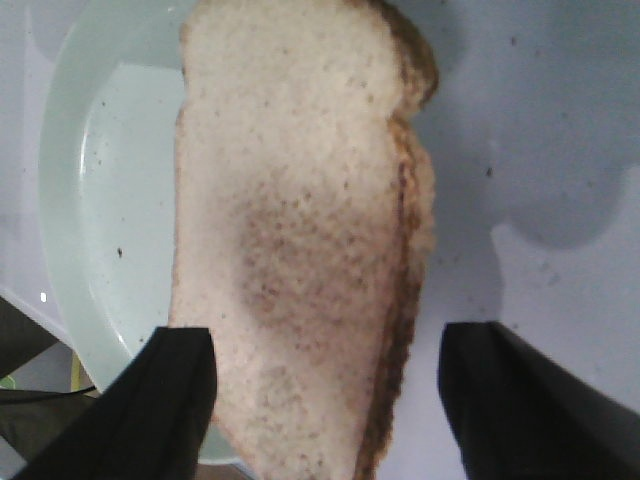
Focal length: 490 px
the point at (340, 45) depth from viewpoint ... 12.1 centimeters.
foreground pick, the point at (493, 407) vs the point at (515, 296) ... The point at (493, 407).
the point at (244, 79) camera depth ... 14.7 centimeters.
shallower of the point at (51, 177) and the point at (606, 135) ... The point at (606, 135).
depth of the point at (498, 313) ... 14.3 centimeters.
